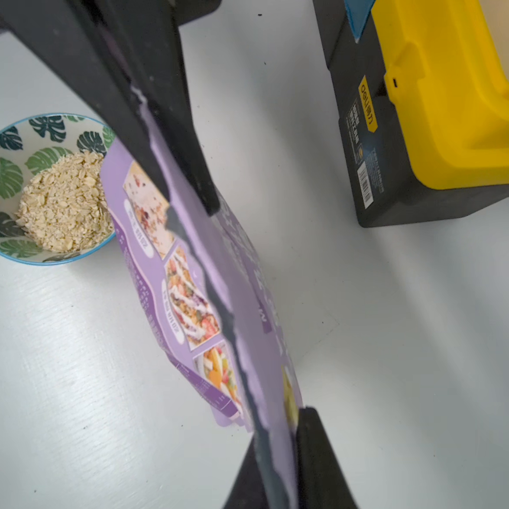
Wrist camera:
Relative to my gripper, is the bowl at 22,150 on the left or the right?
left
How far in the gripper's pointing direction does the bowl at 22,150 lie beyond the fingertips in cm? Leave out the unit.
19.3
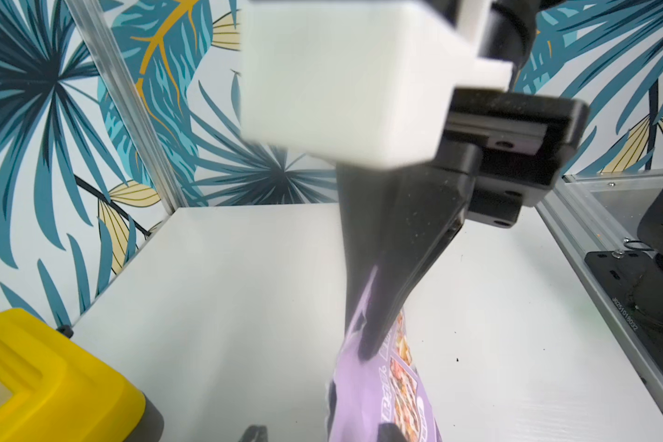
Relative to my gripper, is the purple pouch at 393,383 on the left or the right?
right
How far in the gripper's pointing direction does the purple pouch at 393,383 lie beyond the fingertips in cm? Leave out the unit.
4.9
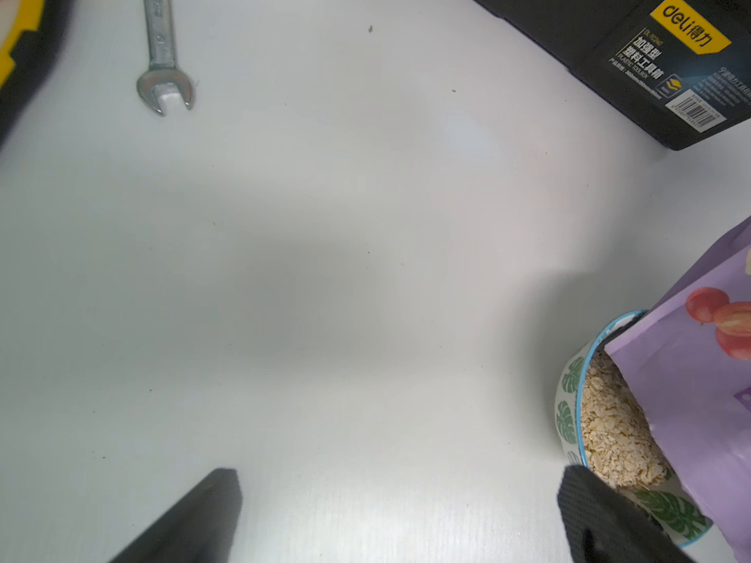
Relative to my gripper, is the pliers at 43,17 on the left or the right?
left
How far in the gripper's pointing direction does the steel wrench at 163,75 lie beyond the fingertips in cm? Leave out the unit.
15.8
